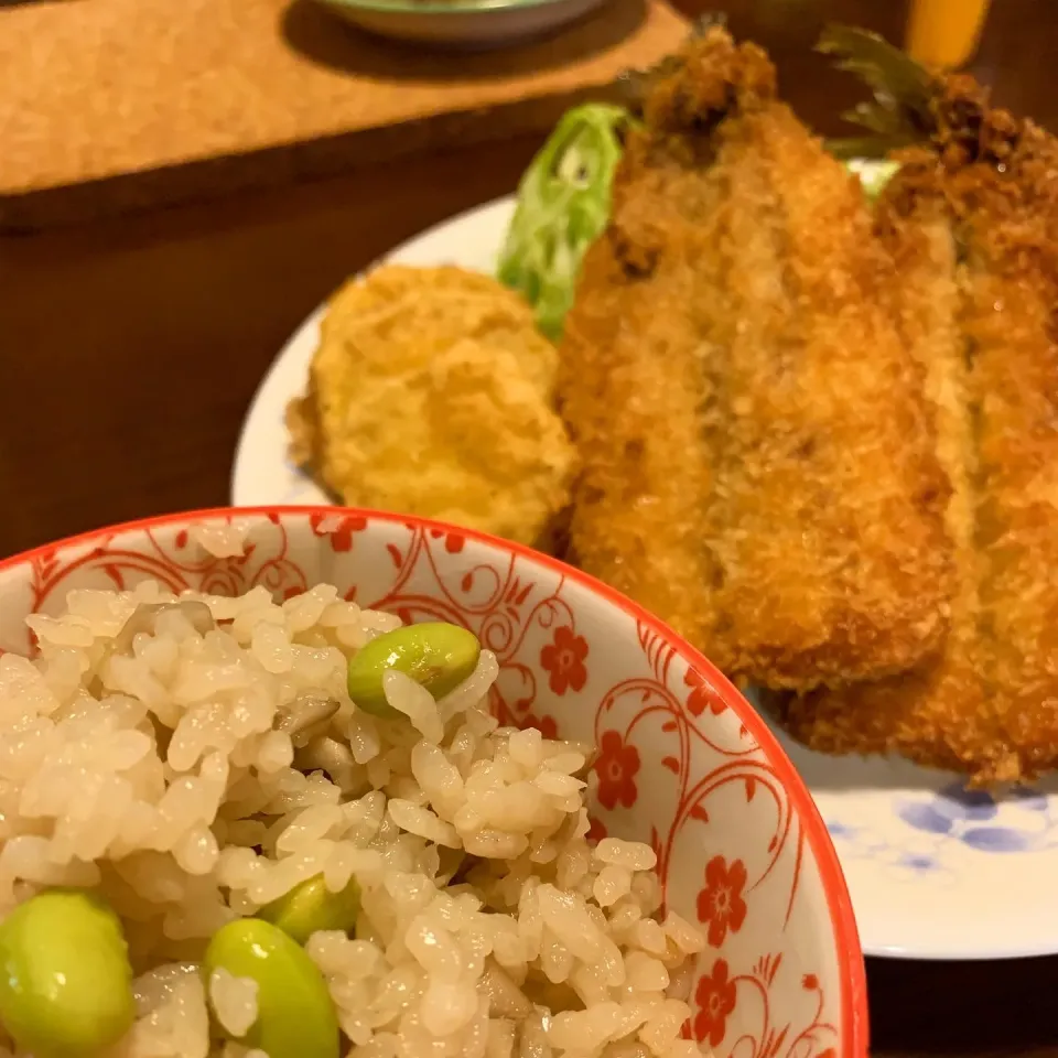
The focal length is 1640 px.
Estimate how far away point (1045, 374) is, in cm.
28.4
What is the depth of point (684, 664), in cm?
19.9
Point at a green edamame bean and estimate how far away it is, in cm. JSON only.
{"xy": [414, 659], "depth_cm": 19.5}
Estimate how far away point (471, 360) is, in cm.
29.2
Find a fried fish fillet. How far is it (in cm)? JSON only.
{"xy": [752, 397], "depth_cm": 27.9}
